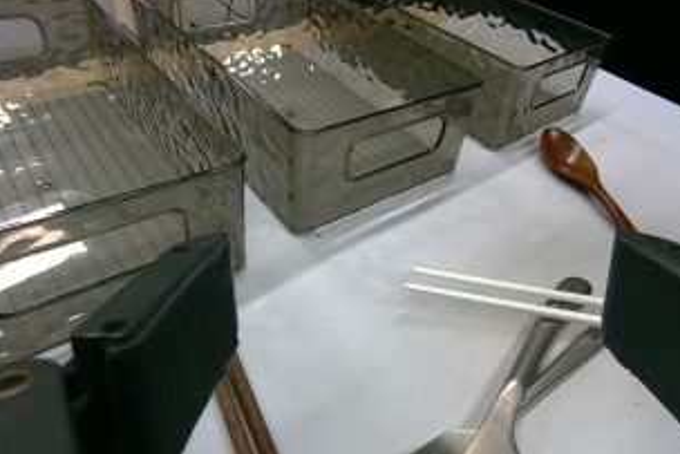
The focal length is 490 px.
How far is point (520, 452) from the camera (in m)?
0.222
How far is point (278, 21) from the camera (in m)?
0.490
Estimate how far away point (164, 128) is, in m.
0.320
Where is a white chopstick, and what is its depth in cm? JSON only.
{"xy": [582, 298], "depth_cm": 28.8}
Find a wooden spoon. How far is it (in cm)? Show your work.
Position in the image: (564, 155)
Edge pixels: (542, 133), (629, 220)
Span in the image = sqrt((629 - 542)^2 + (220 - 133)^2) = 123 px
Real span: about 10.2 cm
Depth = focal length * real span / span in the image = 490 * 10.2 / 123 = 40.6 cm
